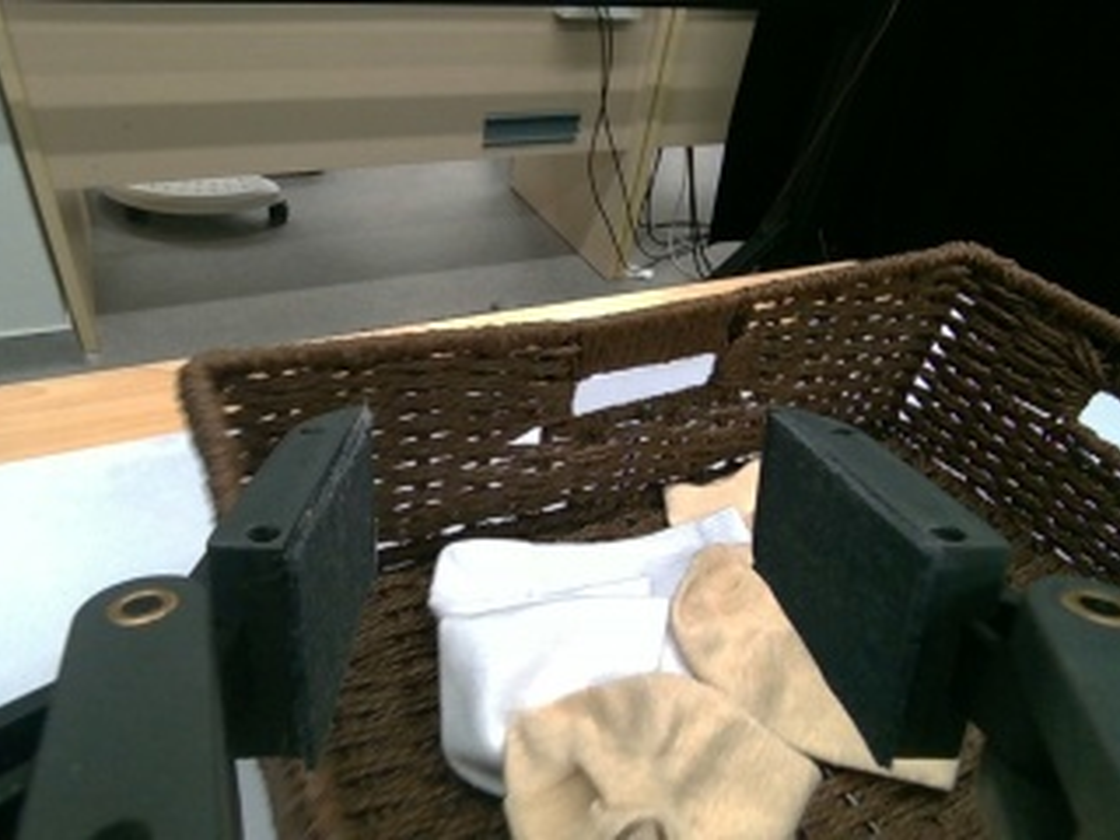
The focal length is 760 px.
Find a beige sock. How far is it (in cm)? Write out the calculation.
Position in the image: (642, 761)
Edges: (505, 757), (803, 757)
Size in pixels = 803 - 505 = 298 px
Real size ≈ 9.4 cm
Depth = focal length · real size / size in pixels = 760 · 9.4 / 298 = 24.0 cm
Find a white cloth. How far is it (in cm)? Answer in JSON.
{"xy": [551, 607], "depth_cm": 27.8}
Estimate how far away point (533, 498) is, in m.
0.350
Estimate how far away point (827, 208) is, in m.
1.520
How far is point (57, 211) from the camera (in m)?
1.284
